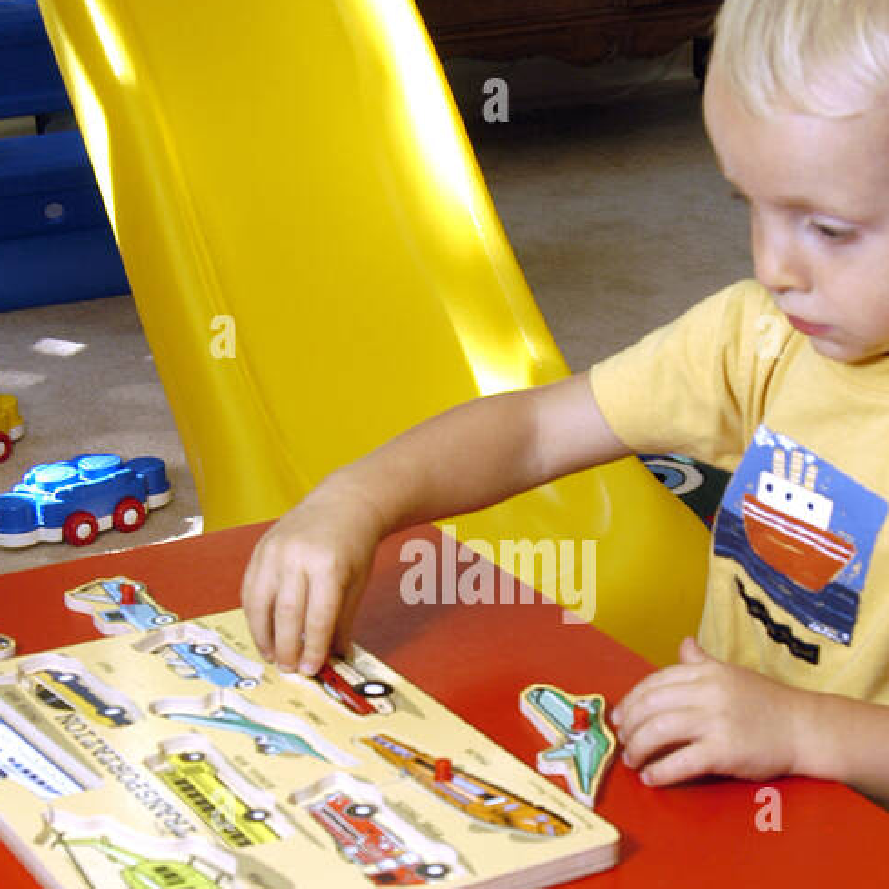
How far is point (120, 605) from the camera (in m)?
1.102
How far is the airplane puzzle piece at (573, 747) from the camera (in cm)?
96.8
